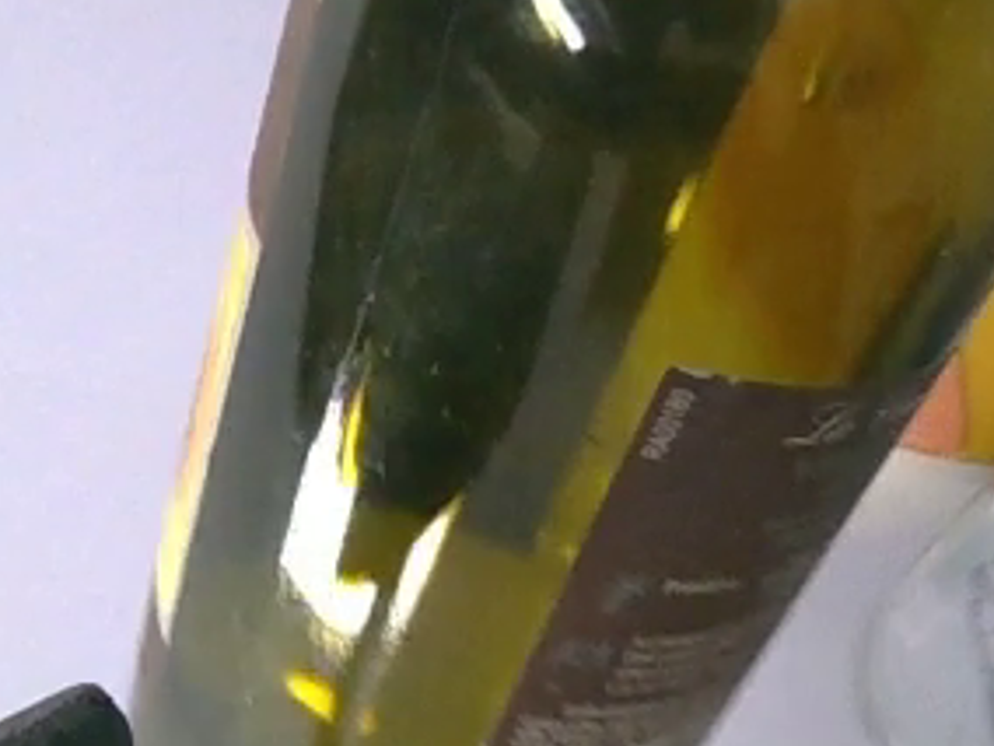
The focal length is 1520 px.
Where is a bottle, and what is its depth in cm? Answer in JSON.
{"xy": [705, 15], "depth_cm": 11.3}
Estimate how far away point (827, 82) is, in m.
0.116
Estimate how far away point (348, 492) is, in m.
0.147
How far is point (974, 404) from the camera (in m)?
0.441
